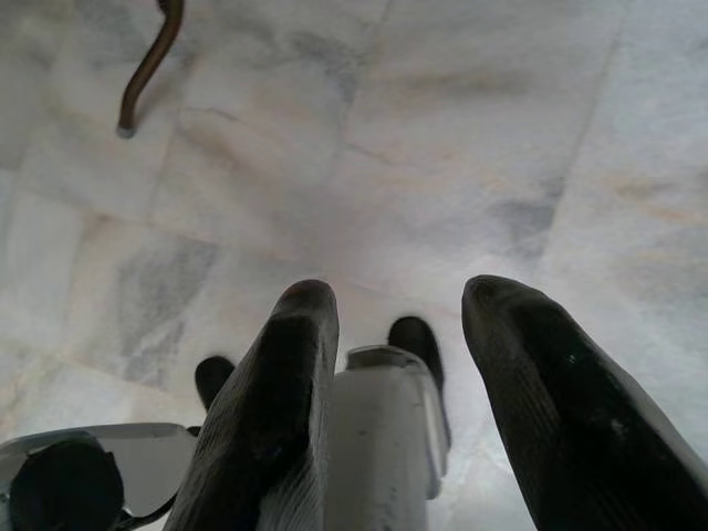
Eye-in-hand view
the spot at x=29, y=23 camera range (inches): 34.5
straight-line distance the spot at x=29, y=23 to the spot at x=388, y=21 (inches): 28.8
Distance (the spot at x=363, y=56, the spot at x=496, y=207) (inches): 12.0
